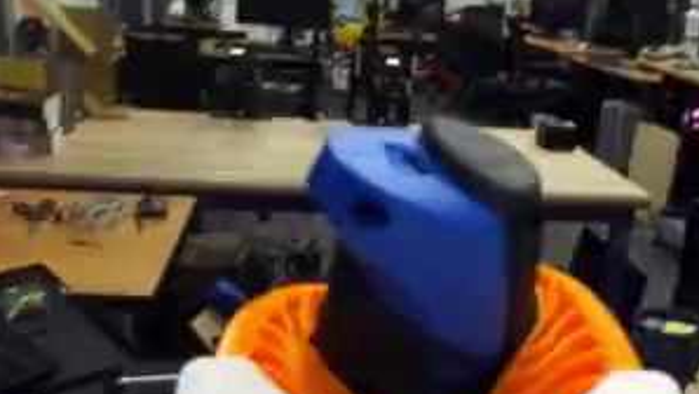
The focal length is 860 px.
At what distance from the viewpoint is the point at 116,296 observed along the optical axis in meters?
1.58

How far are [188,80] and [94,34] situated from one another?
1.439 feet

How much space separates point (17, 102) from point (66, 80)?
468 mm

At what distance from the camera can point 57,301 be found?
1152mm

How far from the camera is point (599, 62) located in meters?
5.17

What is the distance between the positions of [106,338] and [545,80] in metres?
4.93

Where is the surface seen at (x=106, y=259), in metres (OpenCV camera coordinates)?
(-0.484, 0.126, 1.760)

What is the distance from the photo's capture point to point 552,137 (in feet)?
10.09

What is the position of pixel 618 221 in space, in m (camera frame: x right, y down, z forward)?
(0.800, 0.073, 2.502)

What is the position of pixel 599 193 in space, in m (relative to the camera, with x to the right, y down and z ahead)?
(0.746, -0.011, 2.516)

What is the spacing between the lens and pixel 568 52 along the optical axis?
17.654ft

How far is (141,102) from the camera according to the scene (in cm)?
383.8

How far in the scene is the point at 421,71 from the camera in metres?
5.93

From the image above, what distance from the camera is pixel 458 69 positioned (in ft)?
19.25

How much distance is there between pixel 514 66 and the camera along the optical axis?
580.1 centimetres

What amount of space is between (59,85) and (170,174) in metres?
0.80
